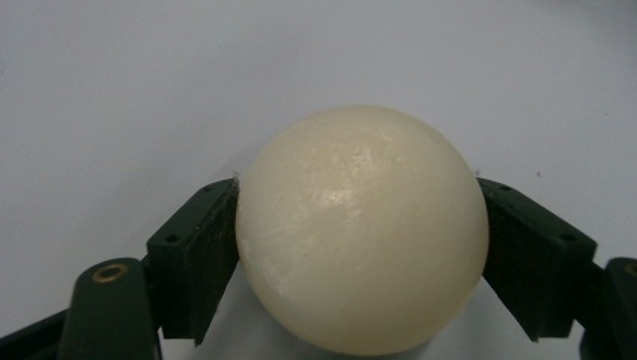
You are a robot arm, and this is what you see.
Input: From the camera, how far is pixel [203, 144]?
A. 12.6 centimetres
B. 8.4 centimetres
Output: A. 12.6 centimetres
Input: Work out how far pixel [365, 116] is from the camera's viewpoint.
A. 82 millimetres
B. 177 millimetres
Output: A. 82 millimetres
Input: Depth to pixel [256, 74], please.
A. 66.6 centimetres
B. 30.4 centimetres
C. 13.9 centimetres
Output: C. 13.9 centimetres
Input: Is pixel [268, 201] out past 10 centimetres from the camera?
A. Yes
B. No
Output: B. No
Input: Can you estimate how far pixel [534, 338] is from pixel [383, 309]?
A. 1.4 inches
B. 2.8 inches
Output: A. 1.4 inches
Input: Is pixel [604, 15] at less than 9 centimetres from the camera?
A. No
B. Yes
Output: A. No
